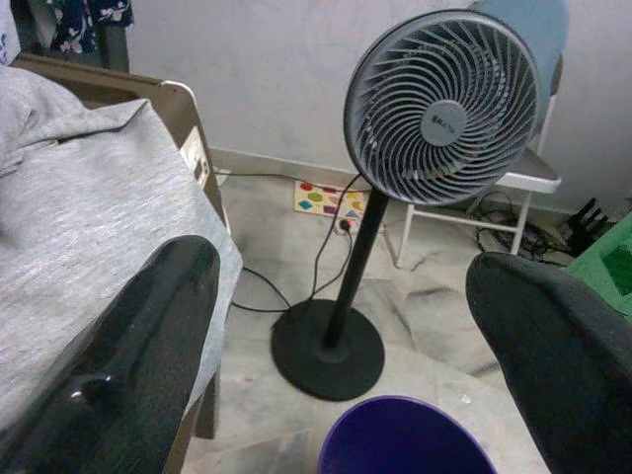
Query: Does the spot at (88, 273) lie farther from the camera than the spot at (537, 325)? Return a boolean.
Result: True
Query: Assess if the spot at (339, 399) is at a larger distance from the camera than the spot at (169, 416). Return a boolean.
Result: True
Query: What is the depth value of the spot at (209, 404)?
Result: Maybe 29.2 inches.
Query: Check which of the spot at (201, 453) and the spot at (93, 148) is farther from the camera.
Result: Farther: the spot at (201, 453)
